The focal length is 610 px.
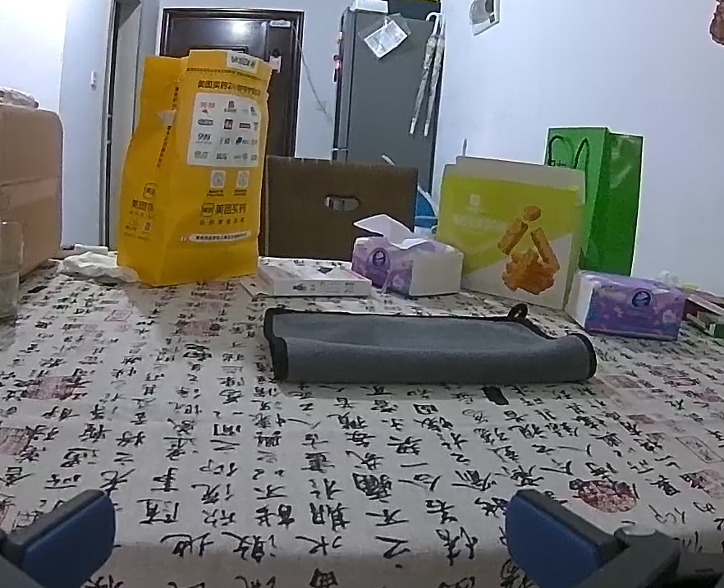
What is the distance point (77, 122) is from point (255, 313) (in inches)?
112.12

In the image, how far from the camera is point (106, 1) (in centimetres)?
318.4

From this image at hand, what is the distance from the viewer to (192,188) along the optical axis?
732 mm

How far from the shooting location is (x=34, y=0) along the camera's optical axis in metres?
2.48

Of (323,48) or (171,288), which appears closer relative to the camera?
(171,288)

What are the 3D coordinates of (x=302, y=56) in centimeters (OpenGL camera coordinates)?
(-46.0, 196.4, -477.9)

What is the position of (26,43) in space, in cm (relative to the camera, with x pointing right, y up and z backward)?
(-161.1, 127.3, -251.8)

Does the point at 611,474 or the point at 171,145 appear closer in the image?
the point at 611,474

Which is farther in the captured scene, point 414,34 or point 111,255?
point 414,34

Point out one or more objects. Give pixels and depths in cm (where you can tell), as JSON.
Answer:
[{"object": "grey towel", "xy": [427, 346]}, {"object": "table", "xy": [283, 480], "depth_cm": 32.6}]

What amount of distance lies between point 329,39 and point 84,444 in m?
4.93

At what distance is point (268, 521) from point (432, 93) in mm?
3316

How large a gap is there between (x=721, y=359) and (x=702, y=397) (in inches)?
7.17

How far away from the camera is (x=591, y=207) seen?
2.803 ft

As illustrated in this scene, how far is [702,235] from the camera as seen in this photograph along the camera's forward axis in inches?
44.53

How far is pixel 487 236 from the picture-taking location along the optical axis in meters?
0.86

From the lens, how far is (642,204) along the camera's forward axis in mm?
1367

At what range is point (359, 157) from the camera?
11.167ft
